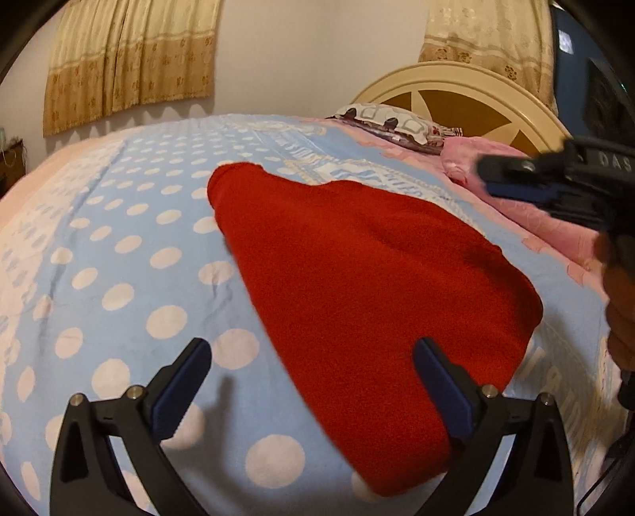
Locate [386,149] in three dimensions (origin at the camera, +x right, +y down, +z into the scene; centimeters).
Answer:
(24.7, -39.9, 69.7)

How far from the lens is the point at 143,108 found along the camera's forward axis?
48.32 inches

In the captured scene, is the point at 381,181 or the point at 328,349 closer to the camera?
the point at 328,349

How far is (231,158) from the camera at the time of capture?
390 mm

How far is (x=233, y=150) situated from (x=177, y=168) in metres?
0.131

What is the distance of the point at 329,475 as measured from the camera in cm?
9.1

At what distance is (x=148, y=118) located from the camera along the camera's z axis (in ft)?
4.289

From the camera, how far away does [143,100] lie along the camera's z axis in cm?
114.4

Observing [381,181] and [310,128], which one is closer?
[381,181]

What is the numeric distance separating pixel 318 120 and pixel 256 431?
1.231m

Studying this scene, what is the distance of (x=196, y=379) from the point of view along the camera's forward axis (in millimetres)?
89

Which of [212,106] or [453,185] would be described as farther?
[212,106]

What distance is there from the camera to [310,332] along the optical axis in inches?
4.77

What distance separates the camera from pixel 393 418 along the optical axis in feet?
0.295

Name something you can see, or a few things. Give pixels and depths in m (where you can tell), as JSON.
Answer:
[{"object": "blue dotted bed cover", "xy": [119, 278], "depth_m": 0.161}, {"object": "pink pillow", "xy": [548, 222]}, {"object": "red knit garment", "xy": [368, 285]}, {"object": "patterned pillow", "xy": [389, 123], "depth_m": 0.885}, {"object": "cream headboard", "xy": [456, 91], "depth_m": 0.789}]

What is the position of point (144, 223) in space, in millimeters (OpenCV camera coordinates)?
(-186, -53, 221)

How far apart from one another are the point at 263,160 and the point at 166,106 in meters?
1.783

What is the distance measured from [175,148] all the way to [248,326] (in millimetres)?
505
